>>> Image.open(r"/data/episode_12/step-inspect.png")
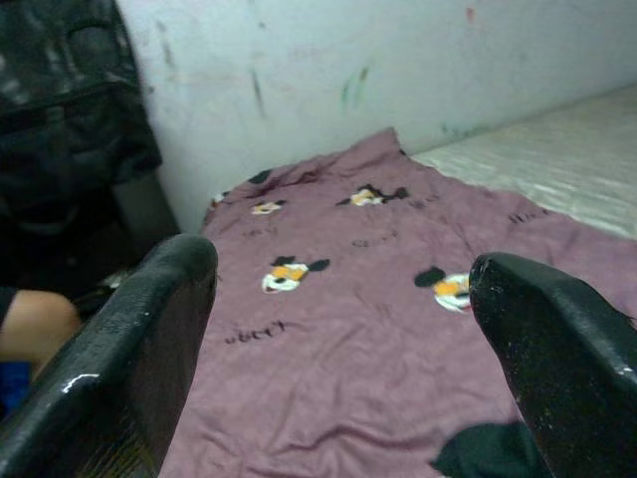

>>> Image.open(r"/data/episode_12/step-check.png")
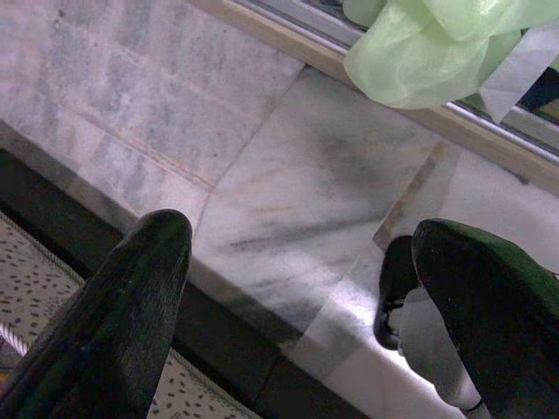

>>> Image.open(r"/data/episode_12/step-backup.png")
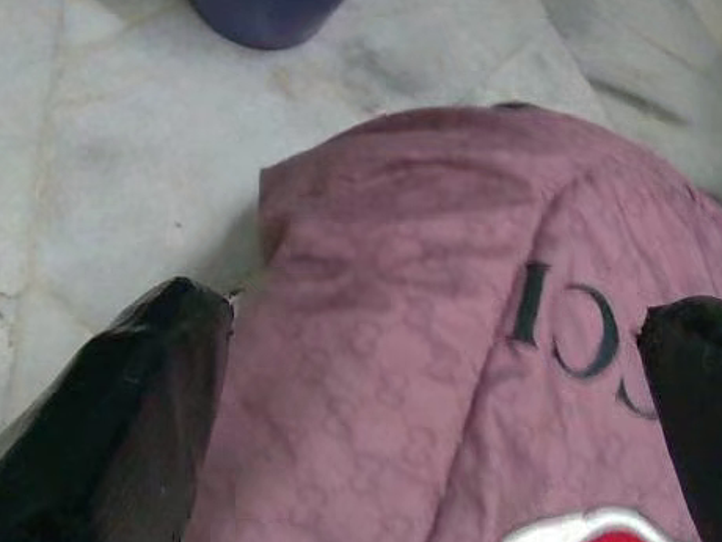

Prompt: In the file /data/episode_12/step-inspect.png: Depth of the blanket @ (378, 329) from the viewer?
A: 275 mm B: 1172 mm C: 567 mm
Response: C: 567 mm

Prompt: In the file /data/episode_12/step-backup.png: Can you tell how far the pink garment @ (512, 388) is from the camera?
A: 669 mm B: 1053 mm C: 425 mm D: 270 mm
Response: D: 270 mm

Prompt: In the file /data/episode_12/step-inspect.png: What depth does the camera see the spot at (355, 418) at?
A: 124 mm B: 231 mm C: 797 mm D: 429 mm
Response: D: 429 mm

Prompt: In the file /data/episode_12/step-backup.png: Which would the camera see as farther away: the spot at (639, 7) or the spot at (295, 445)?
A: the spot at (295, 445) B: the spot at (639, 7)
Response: B: the spot at (639, 7)

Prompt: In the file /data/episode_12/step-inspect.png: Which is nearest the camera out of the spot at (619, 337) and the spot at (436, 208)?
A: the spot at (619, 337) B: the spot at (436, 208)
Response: A: the spot at (619, 337)

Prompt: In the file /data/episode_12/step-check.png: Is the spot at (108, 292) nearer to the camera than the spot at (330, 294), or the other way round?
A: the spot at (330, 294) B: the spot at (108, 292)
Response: B: the spot at (108, 292)

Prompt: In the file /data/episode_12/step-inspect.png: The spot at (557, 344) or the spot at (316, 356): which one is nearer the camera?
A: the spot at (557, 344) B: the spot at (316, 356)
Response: A: the spot at (557, 344)

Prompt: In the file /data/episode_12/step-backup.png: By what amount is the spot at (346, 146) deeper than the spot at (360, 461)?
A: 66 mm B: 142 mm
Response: B: 142 mm

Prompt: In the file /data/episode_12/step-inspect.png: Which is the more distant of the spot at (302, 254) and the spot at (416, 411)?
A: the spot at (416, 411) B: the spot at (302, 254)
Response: B: the spot at (302, 254)

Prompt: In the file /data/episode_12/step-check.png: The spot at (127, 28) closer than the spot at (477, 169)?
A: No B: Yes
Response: A: No

